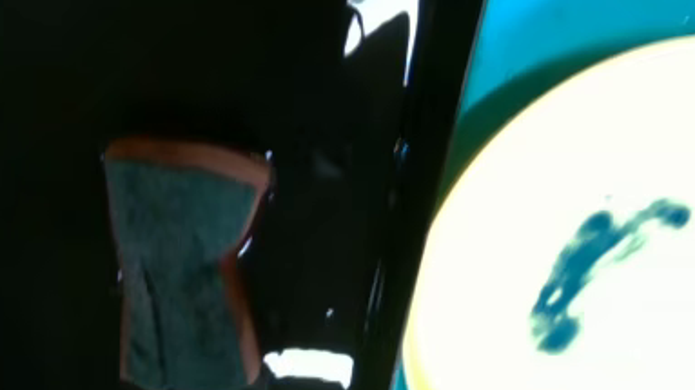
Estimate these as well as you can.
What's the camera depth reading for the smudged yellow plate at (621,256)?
Approx. 0.234m.
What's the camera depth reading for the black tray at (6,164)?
Approx. 0.209m.
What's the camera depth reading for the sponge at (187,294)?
Approx. 0.203m.
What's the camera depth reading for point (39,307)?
Approx. 0.225m.
